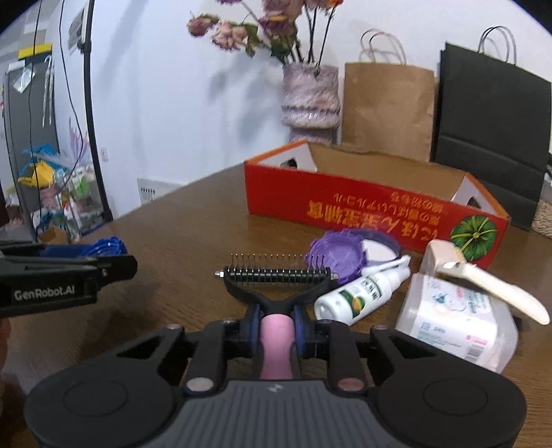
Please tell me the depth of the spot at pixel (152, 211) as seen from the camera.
about 35.9 cm

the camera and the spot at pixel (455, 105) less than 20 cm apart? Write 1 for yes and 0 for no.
0

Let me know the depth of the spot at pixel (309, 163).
about 47.1 cm

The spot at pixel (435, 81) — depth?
about 37.9 cm

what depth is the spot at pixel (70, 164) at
about 141.6 cm

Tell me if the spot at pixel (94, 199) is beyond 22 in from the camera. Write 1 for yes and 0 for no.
1

